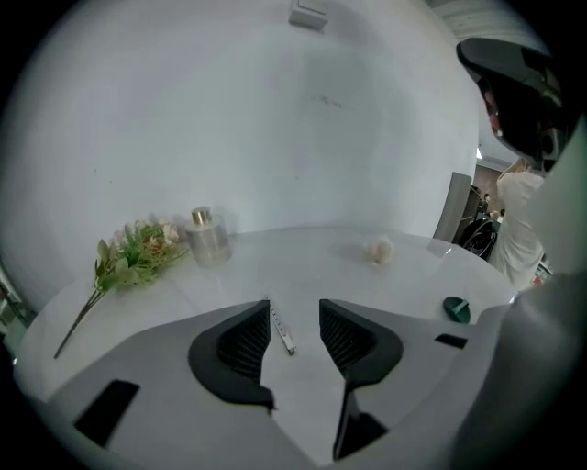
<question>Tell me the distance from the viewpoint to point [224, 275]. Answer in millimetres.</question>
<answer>210 mm.</answer>
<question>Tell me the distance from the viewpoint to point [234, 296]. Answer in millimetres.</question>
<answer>180 mm.</answer>
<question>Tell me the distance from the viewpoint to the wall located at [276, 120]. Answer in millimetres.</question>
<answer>223 mm.</answer>
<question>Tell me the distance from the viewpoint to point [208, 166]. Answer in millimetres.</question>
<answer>224 mm.</answer>
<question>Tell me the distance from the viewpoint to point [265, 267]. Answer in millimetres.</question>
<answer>234 mm.</answer>
